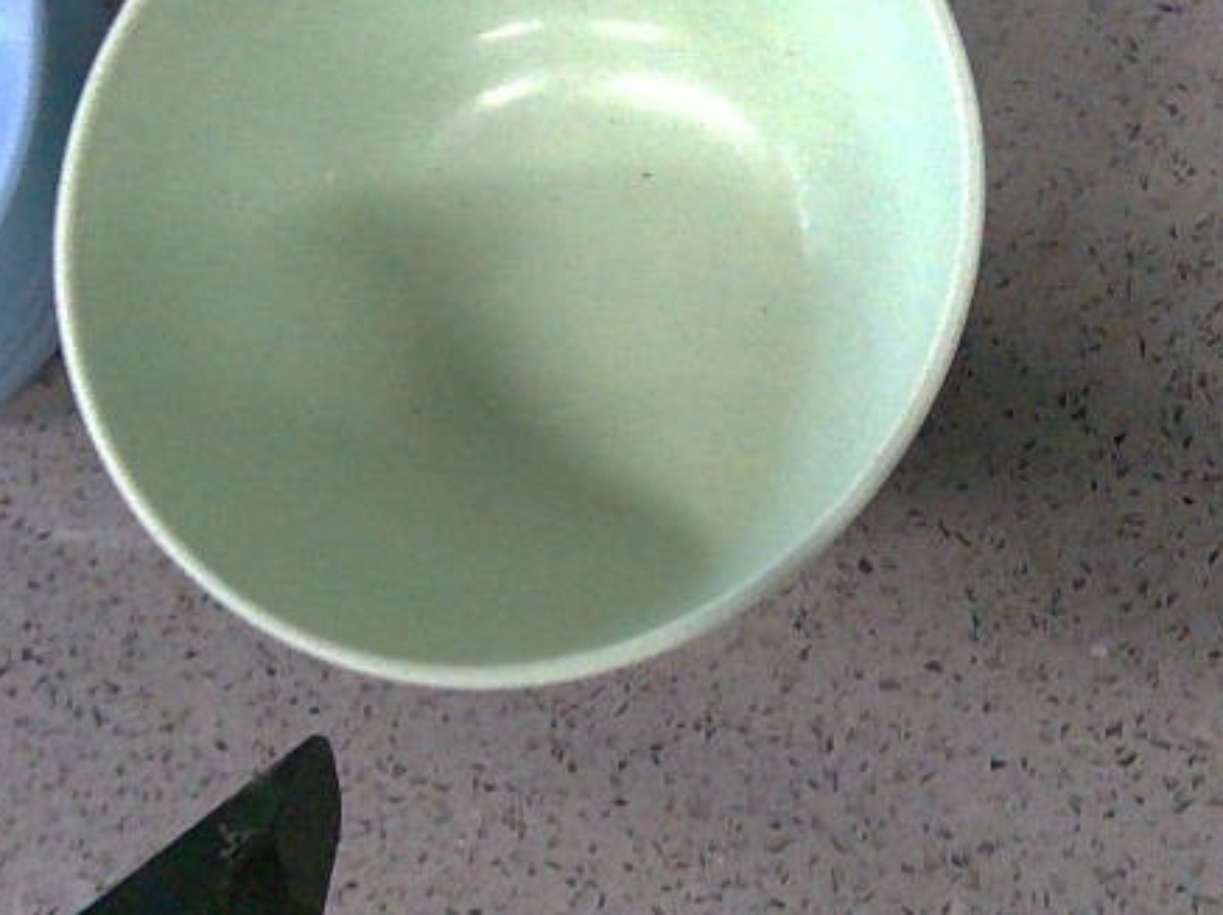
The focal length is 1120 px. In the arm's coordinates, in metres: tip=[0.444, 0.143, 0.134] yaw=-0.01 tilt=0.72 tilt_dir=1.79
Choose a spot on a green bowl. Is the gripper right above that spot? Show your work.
Green bowl: at (513, 253)
Where the gripper would land: (826, 742)
Offset right in the image ≈ -0.057 m
Offset up in the image ≈ 0.089 m
Image right, in the arm's axes = (cos(yaw), sin(yaw)) = (cos(-0.01), sin(-0.01)) = (1.000, -0.010)
Image up, in the arm's axes = (-sin(yaw), cos(yaw)) = (0.010, 1.000)
Move = offset right · image right + offset up · image up = -0.057 · (1.000, -0.010) + 0.089 · (0.010, 1.000) = (-0.056, 0.090) m
Target = tip + move = (0.444, 0.143) + (-0.056, 0.090) = (0.388, 0.233) m
Distance to move = √((-0.056)² + 0.090²) = 0.106 m
Lined up (within 0.02 m)? 0.106 ≥ 0.02, so no
